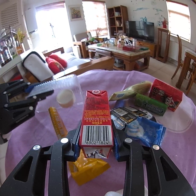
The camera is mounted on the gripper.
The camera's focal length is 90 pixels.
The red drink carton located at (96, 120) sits 9cm from the camera.
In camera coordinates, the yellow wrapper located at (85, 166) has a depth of 12cm.
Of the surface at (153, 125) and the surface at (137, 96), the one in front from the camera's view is the surface at (153, 125).
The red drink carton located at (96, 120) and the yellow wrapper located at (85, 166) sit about 9cm from each other.
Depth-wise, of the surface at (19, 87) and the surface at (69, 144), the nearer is the surface at (69, 144).
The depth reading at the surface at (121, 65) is 177cm.
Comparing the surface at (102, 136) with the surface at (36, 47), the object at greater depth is the surface at (36, 47).
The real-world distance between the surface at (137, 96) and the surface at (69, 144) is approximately 18cm.
